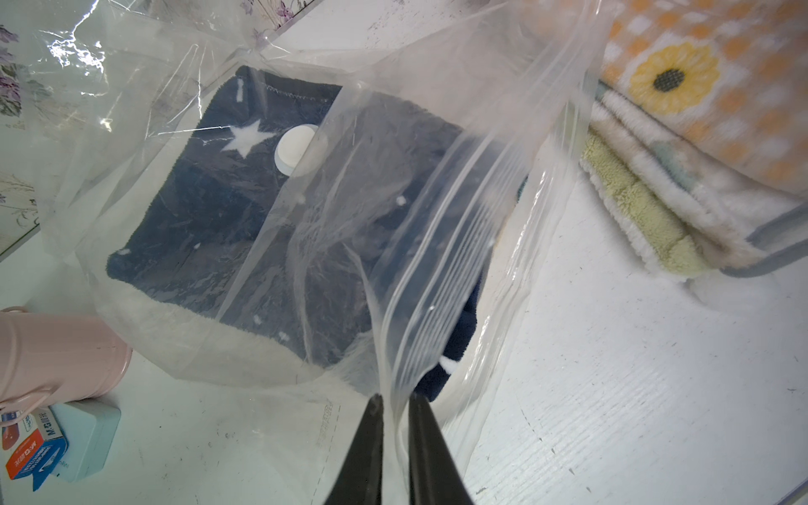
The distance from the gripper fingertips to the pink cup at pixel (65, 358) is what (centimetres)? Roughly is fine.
Roughly 39 cm
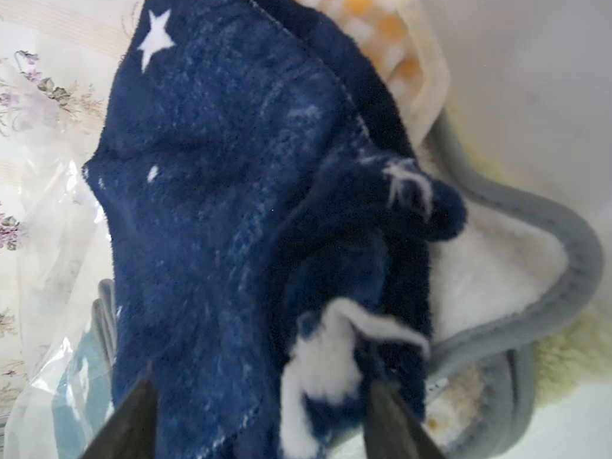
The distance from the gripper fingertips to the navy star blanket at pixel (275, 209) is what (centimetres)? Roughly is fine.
Roughly 6 cm
